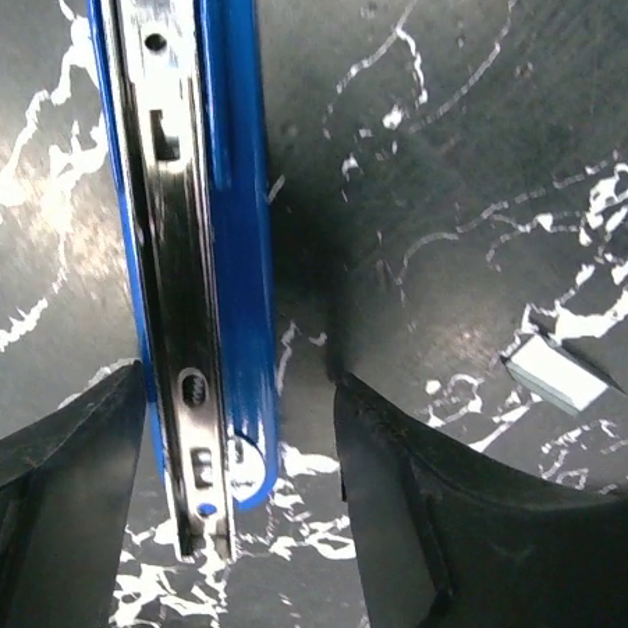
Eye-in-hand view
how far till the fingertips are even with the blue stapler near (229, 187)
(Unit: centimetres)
1.9 centimetres
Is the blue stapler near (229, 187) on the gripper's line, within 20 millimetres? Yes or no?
no
